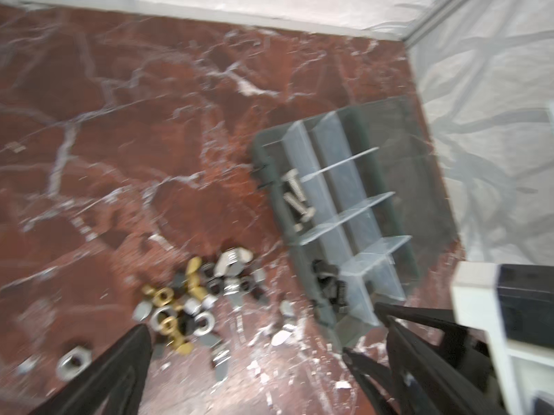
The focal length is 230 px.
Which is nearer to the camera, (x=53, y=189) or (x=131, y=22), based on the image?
(x=53, y=189)

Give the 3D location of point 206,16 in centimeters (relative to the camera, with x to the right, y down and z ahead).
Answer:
(-10.9, -27.4, 35.3)

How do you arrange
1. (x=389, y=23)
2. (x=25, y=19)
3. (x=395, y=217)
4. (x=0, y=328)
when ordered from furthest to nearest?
(x=389, y=23) → (x=395, y=217) → (x=25, y=19) → (x=0, y=328)

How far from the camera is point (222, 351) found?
0.903 ft

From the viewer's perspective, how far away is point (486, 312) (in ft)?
0.441

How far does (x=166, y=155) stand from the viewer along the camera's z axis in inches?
11.65

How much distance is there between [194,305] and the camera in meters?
0.263

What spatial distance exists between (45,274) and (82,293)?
3.8 cm

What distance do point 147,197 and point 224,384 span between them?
236 mm

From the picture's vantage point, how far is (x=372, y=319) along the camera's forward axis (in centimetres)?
33.4

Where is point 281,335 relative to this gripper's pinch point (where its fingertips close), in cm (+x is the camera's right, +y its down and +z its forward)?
(0.8, 11.4, 22.4)

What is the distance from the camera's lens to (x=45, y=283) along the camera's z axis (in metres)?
0.228

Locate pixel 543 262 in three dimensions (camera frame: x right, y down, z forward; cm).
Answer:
(53.1, 10.2, 48.0)

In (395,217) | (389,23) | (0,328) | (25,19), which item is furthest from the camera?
(389,23)

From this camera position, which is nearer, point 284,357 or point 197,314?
point 197,314

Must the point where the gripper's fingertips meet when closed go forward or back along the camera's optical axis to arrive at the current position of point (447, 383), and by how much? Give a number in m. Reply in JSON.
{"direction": "back", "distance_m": 0.028}

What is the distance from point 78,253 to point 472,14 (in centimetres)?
78.7

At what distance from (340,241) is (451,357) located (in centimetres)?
16.1

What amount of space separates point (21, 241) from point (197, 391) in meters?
0.241

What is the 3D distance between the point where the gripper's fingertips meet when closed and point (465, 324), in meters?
0.127

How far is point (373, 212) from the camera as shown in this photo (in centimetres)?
43.7

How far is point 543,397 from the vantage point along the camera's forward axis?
0.467ft

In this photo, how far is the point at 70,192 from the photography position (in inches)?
9.75

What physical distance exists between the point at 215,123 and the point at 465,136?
56.3 cm

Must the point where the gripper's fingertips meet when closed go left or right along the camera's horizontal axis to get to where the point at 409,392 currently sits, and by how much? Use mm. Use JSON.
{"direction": "right", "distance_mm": 50}

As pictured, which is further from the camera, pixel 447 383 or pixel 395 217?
pixel 395 217

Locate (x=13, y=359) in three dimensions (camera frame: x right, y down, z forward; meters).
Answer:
(-0.248, 0.134, 0.211)
